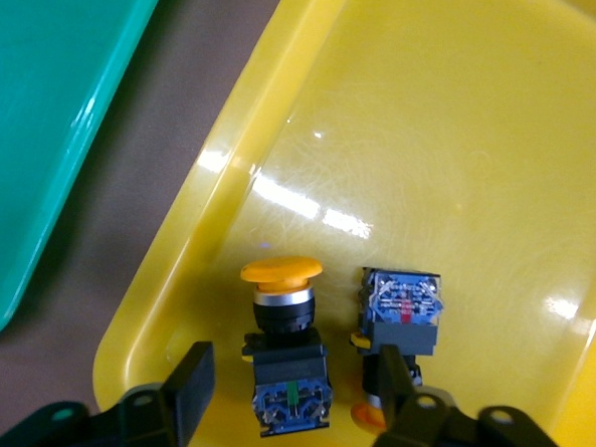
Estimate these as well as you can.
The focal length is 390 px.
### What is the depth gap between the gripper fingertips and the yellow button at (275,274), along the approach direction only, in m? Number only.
0.015

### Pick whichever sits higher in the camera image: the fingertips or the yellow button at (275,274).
the yellow button at (275,274)

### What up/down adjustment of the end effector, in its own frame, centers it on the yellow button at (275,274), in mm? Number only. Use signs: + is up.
34

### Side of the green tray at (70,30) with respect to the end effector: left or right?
left

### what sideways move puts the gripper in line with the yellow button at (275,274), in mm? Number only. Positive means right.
-11

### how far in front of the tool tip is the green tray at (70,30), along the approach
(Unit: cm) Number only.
4.9

